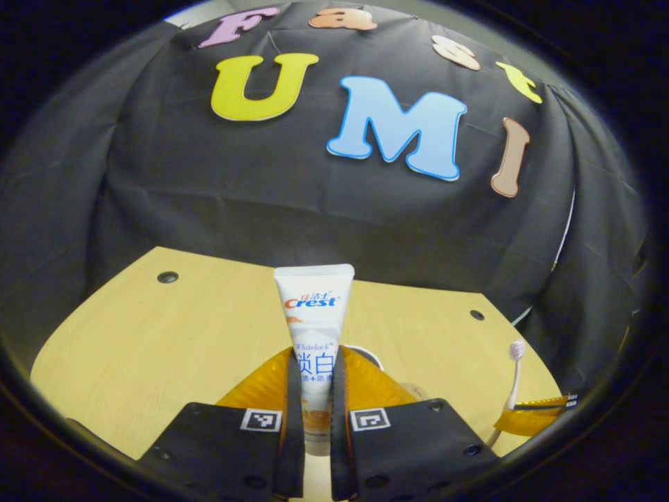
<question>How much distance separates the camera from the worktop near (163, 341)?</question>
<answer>272 mm</answer>
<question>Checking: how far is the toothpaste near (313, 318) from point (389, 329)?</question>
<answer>432 mm</answer>
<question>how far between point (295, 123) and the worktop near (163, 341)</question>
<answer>645 mm</answer>
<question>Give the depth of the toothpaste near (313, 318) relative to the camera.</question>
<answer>103 mm</answer>
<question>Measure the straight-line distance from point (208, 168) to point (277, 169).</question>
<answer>207 mm</answer>
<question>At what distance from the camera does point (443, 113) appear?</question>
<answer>499 mm</answer>
